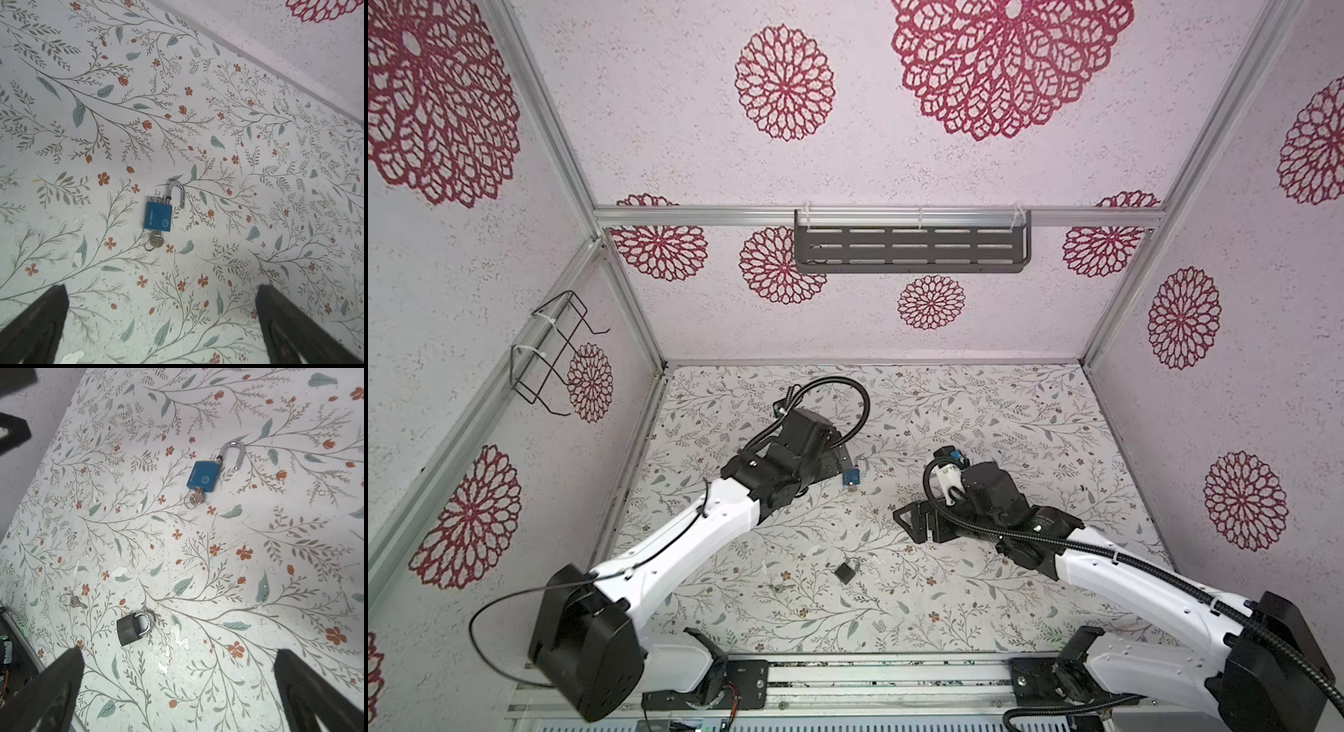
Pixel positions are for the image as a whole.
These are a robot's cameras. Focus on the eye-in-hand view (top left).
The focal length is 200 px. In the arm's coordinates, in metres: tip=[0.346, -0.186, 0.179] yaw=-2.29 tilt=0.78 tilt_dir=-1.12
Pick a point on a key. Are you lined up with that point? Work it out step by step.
Key: at (156, 242)
Going straight down, the gripper lands at: (108, 258)
Gap right in the image ≈ 0.063 m
Gap up in the image ≈ 0.016 m
Image right, in the arm's axes = (cos(yaw), sin(yaw)) = (cos(-2.29), sin(-2.29)) = (-0.659, -0.752)
Image up, in the arm's axes = (-sin(yaw), cos(yaw)) = (0.752, -0.659)
Move = gap right × image right + gap up × image up = 0.063 × (-0.659, -0.752) + 0.016 × (0.752, -0.659) = (-0.029, -0.058) m
Goal = tip + move = (0.346, -0.186) + (-0.029, -0.058) = (0.317, -0.244) m
Length of the move = √((-0.029)² + (-0.058)²) = 0.065 m
Lined up (within 0.02 m)? 0.065 ≥ 0.02, so no
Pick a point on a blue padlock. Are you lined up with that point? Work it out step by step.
Blue padlock: at (158, 215)
Going straight down, the gripper lands at: (108, 258)
Gap right in the image ≈ 0.062 m
Gap up in the image ≈ 0.049 m
Image right, in the arm's axes = (cos(yaw), sin(yaw)) = (cos(-2.29), sin(-2.29)) = (-0.659, -0.752)
Image up, in the arm's axes = (-sin(yaw), cos(yaw)) = (0.752, -0.659)
Move = gap right × image right + gap up × image up = 0.062 × (-0.659, -0.752) + 0.049 × (0.752, -0.659) = (-0.004, -0.079) m
Goal = tip + move = (0.346, -0.186) + (-0.004, -0.079) = (0.342, -0.265) m
Length of the move = √((-0.004)² + (-0.079)²) = 0.079 m
Lined up (within 0.02 m)? 0.079 ≥ 0.02, so no
